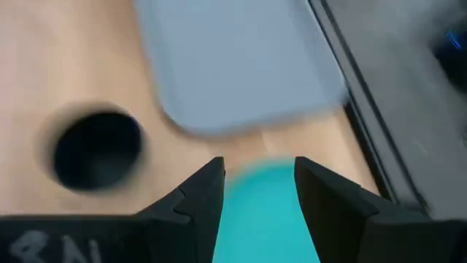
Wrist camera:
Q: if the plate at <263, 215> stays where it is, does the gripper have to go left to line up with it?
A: Nope
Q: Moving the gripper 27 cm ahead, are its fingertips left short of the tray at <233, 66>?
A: Yep
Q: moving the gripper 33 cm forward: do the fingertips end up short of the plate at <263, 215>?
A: Nope
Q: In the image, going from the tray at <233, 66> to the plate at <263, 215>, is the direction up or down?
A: Down
